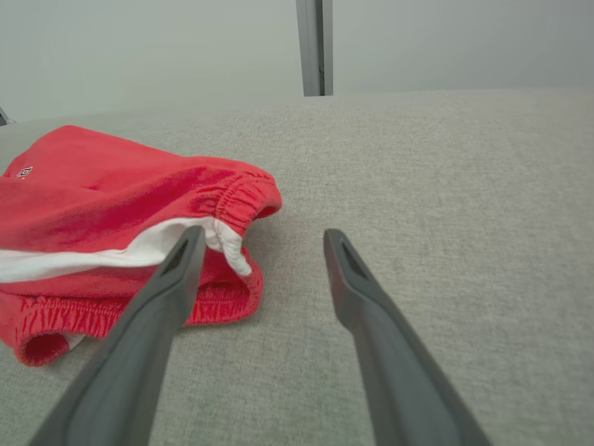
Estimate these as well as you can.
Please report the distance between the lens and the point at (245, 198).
131 mm
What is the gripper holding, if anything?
Nothing; its fingers are open.
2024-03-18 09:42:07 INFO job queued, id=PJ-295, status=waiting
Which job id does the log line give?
The job id in the log line is PJ-295.
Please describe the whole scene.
A red garment with a white stripe and ribbed edging lies folded on a plain grey surface, towards the left. Two dark gripper fingers reach in from the bottom of the view. Behind the surface is a pale wall or panel with a grey vertical post.
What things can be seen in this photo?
A red and white piece of clothing, a grey surface, two dark gripper fingers and a pale wall or panel with a grey vertical post.
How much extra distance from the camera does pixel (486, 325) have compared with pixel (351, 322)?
60 mm
